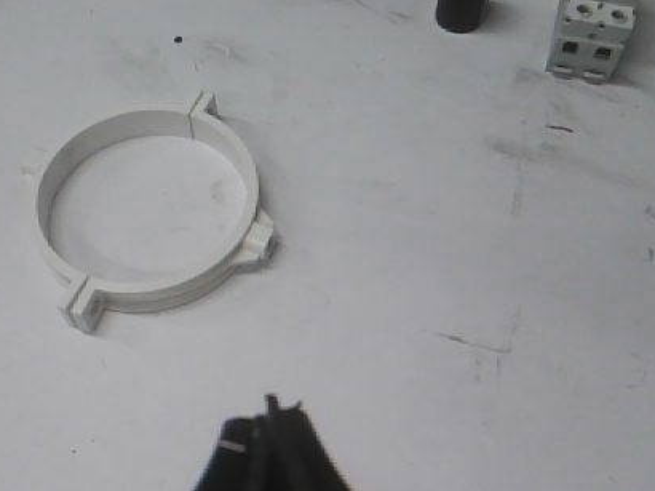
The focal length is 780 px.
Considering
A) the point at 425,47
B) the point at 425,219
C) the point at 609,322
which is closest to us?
the point at 609,322

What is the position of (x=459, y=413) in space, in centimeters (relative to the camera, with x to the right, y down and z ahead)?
(6.0, 7.7, 36.6)

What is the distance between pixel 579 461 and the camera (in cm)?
35.5

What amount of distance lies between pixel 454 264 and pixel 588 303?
66mm

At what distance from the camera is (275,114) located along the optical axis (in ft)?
1.508

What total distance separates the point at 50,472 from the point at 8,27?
296 millimetres

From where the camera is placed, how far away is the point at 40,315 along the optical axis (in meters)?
0.386

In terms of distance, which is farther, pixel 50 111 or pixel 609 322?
pixel 50 111

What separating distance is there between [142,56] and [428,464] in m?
0.296

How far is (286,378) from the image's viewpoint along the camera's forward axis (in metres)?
0.372

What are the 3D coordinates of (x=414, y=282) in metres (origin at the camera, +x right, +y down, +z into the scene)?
(0.044, 0.019, 0.402)

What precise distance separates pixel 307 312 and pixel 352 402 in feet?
0.167

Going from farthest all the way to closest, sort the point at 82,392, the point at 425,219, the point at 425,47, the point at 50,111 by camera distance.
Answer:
the point at 425,47
the point at 50,111
the point at 425,219
the point at 82,392

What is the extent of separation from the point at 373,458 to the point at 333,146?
0.179 metres

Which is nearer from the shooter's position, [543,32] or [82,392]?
[82,392]

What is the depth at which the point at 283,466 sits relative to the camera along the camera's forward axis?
0.094 m

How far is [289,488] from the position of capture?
8.9 cm

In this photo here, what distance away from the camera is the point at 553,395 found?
0.371 metres

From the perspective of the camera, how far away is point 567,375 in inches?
14.85

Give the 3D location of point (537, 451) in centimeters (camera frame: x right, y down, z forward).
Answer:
(9.2, 9.1, 35.7)

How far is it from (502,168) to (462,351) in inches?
4.45

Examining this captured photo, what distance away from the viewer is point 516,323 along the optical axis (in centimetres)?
39.1

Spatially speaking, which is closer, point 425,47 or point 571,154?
point 571,154
